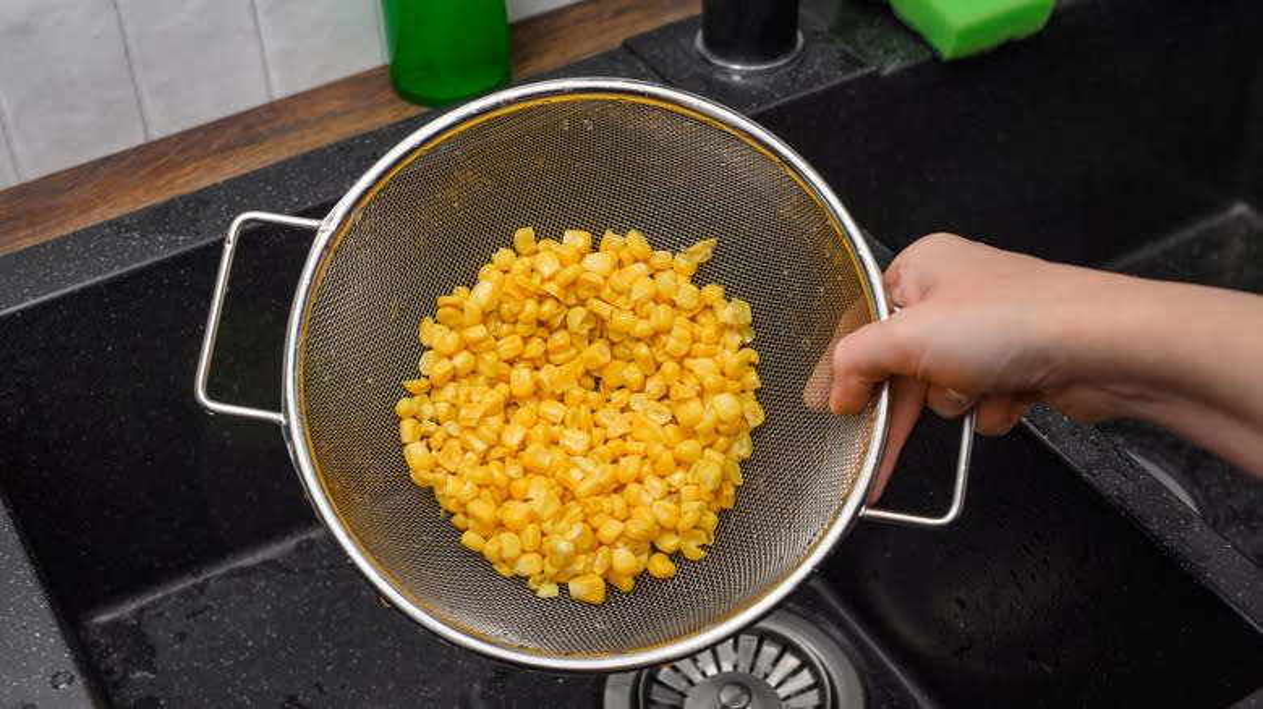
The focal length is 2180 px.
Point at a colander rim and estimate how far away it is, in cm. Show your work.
Location: (297, 384)
Endpoints: (564, 83), (574, 670)
Size in the image = √((574 - 564)² + (670 - 83)²) = 587 px
Physical size ≈ 21.9 cm
Depth = focal length · physical size / size in the image = 2180 · 21.9 / 587 = 81.3 cm
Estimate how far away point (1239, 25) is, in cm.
112.8
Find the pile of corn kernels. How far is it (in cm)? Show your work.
Location: (583, 411)
Endpoints: (509, 577), (654, 253)
Size in the image = √((654 - 509)² + (577 - 253)²) = 355 px
Physical size ≈ 14.1 cm
Depth = focal length · physical size / size in the image = 2180 · 14.1 / 355 = 86.6 cm
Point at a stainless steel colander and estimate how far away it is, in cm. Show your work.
Location: (578, 190)
Endpoints: (209, 319), (967, 423)
Size in the image = √((967 - 209)² + (423 - 319)²) = 765 px
Physical size ≈ 30.2 cm
Depth = focal length · physical size / size in the image = 2180 · 30.2 / 765 = 86.1 cm
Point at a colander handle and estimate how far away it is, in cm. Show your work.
Location: (219, 311)
Endpoints: (217, 411), (255, 212)
Size in the image = √((255 - 217)² + (411 - 212)²) = 203 px
Physical size ≈ 7.6 cm
Depth = focal length · physical size / size in the image = 2180 · 7.6 / 203 = 81.6 cm
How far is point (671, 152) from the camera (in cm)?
87.8
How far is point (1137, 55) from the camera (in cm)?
110.9
